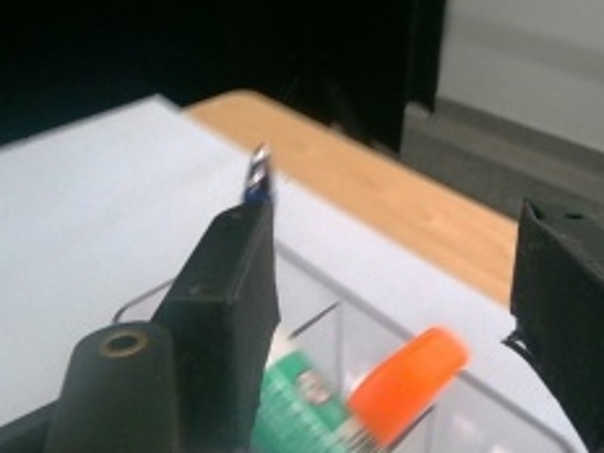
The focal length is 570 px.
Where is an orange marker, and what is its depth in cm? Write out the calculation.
Position in the image: (402, 386)
Opposite edges: (385, 359), (429, 403)
Span in pixels = √((429 − 385)² + (403 − 359)²) = 62 px
Physical span ≈ 1.7 cm
Depth = focal length × physical span ÷ span in pixels = 570 × 1.7 ÷ 62 = 15.6 cm
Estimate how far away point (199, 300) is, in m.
0.070
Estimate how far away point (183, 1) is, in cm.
127.0
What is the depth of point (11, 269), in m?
0.343
